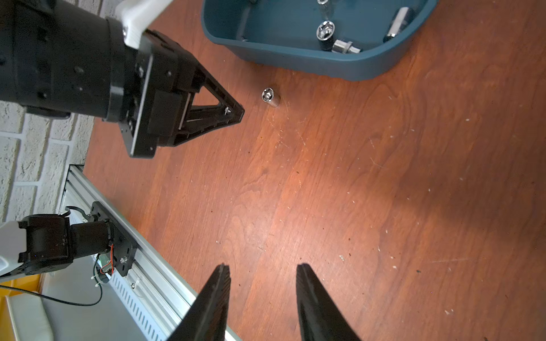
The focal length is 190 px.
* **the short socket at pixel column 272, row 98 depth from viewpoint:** 235 mm
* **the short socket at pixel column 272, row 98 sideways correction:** right: 5 mm
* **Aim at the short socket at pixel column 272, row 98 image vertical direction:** up
